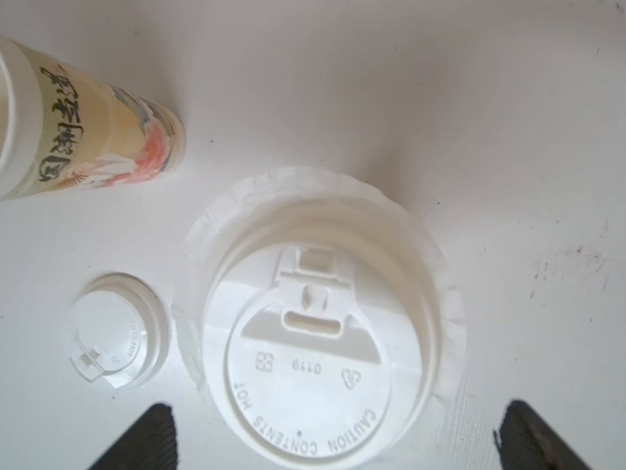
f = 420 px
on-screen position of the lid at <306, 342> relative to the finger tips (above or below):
above
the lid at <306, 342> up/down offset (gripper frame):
2.7 cm down
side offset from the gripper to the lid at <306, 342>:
1.0 cm left
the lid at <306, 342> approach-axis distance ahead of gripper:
5.1 cm
